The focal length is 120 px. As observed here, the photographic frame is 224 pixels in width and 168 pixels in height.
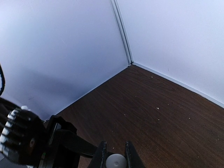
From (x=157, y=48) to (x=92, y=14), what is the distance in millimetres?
395

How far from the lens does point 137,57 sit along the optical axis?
0.756 metres

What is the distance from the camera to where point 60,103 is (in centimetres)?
65.8

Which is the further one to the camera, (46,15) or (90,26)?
(90,26)

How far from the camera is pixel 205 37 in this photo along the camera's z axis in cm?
32.1

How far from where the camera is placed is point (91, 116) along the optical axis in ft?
1.739

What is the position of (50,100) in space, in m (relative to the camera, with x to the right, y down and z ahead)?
(-0.365, 0.096, 0.614)

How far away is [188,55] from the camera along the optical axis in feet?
1.399

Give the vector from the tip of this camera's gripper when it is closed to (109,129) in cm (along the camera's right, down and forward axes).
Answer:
(-1.7, 13.1, 36.3)

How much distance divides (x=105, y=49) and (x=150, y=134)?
533 millimetres

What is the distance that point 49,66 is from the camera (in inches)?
21.63

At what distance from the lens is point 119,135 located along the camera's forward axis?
0.420 metres

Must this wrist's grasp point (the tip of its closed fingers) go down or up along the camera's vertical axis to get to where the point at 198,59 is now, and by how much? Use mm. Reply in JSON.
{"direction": "up", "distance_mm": 152}

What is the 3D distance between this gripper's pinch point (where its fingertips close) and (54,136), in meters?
0.073

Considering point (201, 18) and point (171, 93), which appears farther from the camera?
point (171, 93)

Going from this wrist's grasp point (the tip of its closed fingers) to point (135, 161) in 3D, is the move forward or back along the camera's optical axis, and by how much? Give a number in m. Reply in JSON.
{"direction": "back", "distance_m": 0.031}

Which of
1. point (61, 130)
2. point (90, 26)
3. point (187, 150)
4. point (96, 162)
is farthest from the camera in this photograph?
point (90, 26)

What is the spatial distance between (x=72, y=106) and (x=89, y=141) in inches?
10.30

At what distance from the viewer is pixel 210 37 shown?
0.301 meters

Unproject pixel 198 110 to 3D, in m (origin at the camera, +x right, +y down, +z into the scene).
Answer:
(0.339, 0.109, 0.384)

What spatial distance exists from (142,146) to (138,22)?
0.577 meters

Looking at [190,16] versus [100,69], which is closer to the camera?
[190,16]

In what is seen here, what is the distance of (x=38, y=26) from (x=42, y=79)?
0.889ft

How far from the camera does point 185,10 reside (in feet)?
1.066

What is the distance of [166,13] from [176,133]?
47.0 cm

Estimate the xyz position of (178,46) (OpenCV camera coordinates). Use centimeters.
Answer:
(28.4, -16.1, 44.9)

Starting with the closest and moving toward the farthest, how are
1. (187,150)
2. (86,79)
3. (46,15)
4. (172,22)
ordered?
(187,150)
(172,22)
(46,15)
(86,79)
